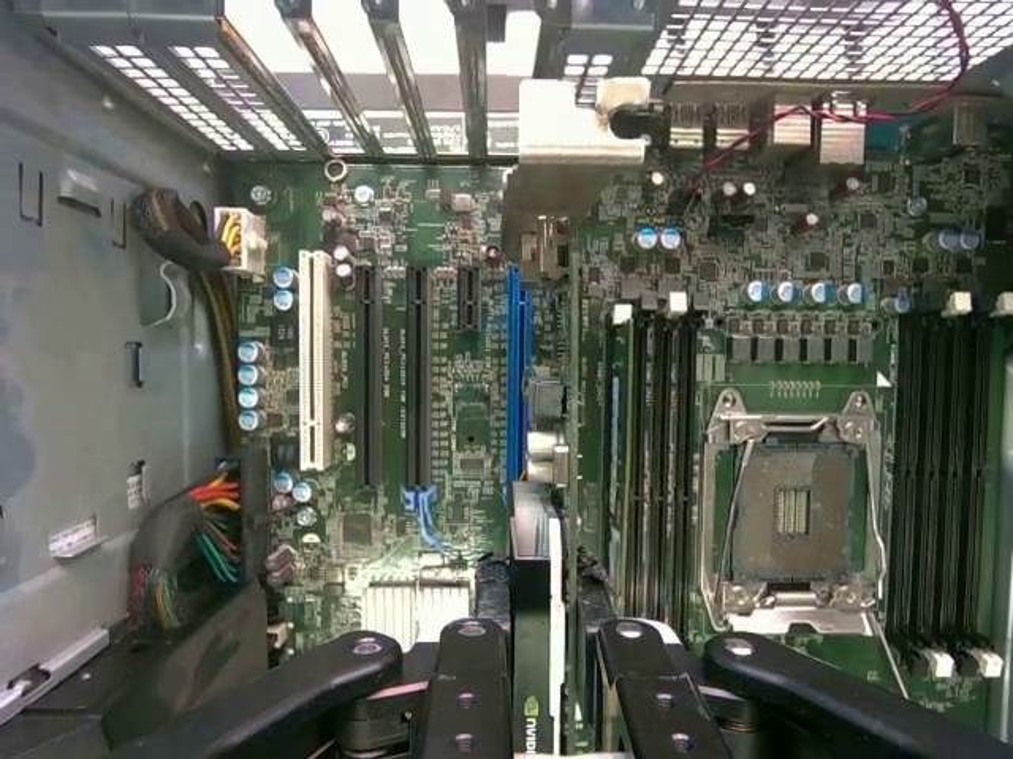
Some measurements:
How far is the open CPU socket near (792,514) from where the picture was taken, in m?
approximately 0.261 meters
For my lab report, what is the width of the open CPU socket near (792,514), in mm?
approximately 75 millimeters
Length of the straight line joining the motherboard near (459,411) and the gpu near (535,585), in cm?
approximately 13.4 centimeters
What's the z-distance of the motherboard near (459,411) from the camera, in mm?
approximately 257 millimeters
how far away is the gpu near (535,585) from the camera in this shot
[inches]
approximately 5.1 inches
